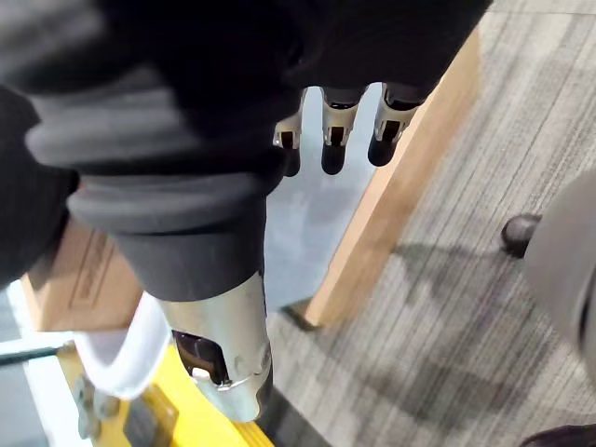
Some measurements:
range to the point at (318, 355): 28.2 inches
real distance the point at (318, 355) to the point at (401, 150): 20.7 inches
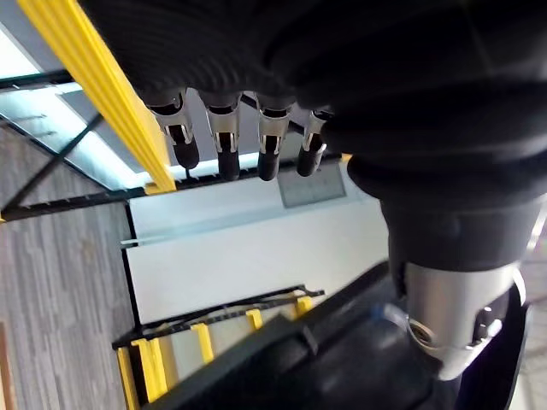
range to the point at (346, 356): 7.3 inches
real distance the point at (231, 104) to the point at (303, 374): 6.9 inches
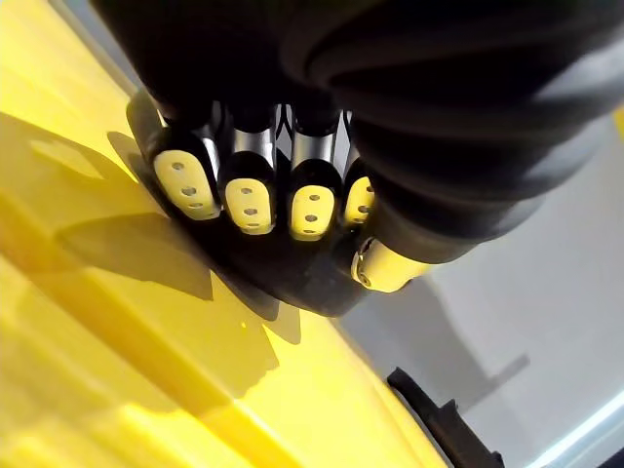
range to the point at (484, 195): 2.2 inches
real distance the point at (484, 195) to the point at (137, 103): 4.7 inches
